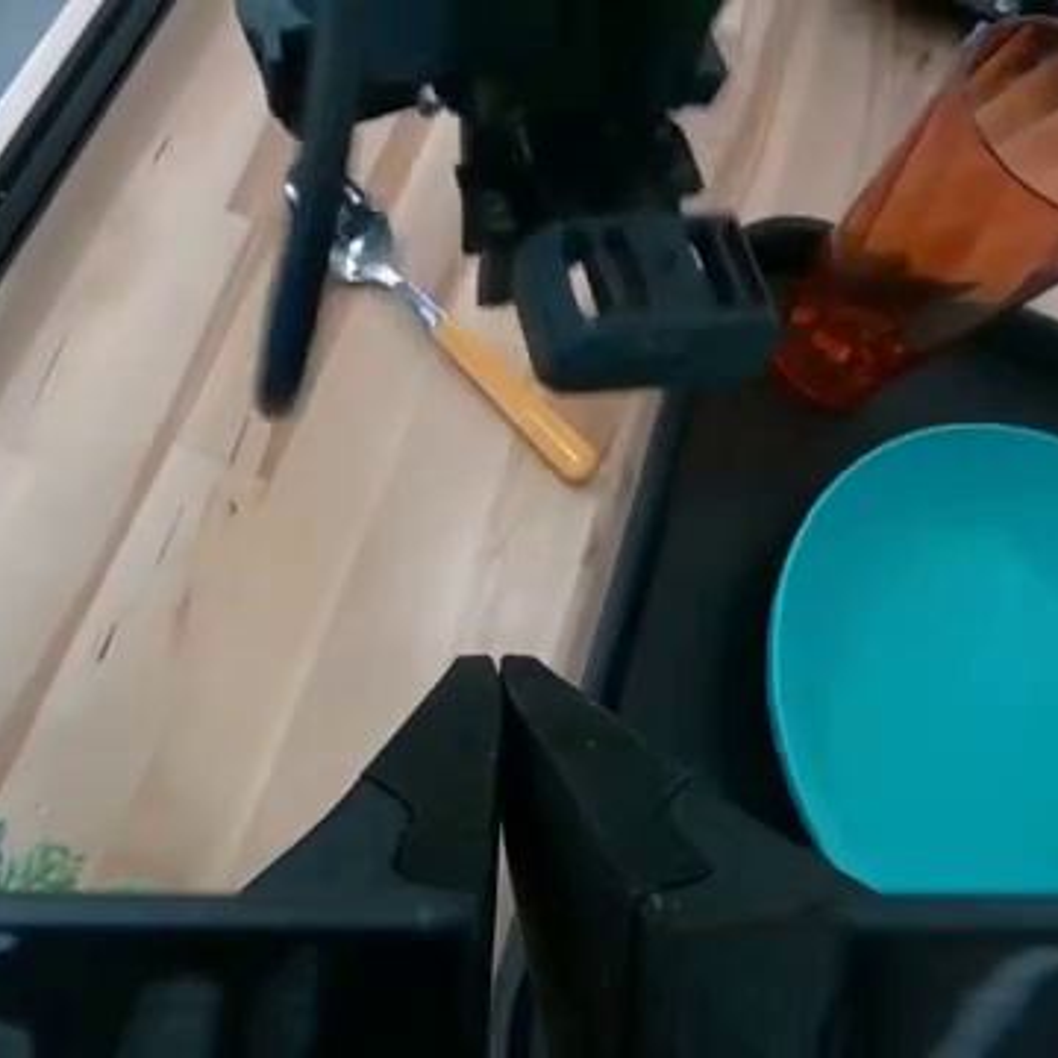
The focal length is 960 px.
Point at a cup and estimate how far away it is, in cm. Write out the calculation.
Position in the image: (930, 236)
Endpoints: (911, 127), (1016, 304)
Size in pixels = sqrt((1016 - 911)**2 + (304 - 127)**2) = 206 px
Physical size ~ 7.7 cm
Distance = focal length * physical size / size in pixels = 960 * 7.7 / 206 = 35.9 cm
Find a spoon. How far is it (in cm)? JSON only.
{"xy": [362, 263], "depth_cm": 43.7}
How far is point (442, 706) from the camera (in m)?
0.090
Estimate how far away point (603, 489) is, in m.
0.424
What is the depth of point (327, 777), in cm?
36.3
